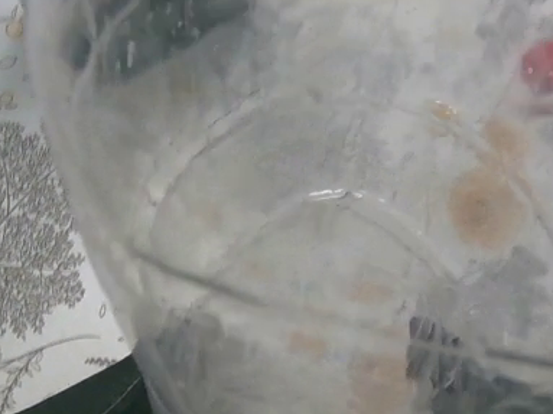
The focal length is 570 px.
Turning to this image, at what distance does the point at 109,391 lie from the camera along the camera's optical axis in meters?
0.096

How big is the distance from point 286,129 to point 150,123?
0.064 m

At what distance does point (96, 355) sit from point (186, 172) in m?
0.091

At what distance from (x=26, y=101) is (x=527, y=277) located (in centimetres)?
24.6

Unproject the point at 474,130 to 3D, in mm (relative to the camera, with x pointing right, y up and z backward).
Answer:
(96, 37, -275)

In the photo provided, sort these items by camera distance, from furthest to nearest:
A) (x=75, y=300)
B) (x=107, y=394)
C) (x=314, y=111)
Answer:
(x=314, y=111)
(x=75, y=300)
(x=107, y=394)

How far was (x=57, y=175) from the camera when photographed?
0.264 meters

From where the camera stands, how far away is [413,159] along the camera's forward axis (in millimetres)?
271

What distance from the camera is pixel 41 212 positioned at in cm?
25.7

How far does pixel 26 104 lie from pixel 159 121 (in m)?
0.060

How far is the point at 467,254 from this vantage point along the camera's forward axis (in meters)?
0.260

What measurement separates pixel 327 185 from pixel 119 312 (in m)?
0.110

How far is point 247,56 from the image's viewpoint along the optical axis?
0.285 metres

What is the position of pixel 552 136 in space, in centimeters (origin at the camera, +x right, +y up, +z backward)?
(13.5, 3.5, -27.2)

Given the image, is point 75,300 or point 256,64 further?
point 256,64

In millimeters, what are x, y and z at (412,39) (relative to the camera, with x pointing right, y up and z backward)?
(68, 83, -286)

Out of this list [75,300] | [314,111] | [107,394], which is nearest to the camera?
[107,394]

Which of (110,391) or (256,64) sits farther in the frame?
(256,64)

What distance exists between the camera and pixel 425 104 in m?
0.278

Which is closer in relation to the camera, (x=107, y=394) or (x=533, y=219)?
(x=107, y=394)

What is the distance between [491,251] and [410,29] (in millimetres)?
117

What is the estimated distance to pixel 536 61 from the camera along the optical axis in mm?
280

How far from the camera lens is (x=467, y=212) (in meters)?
0.265
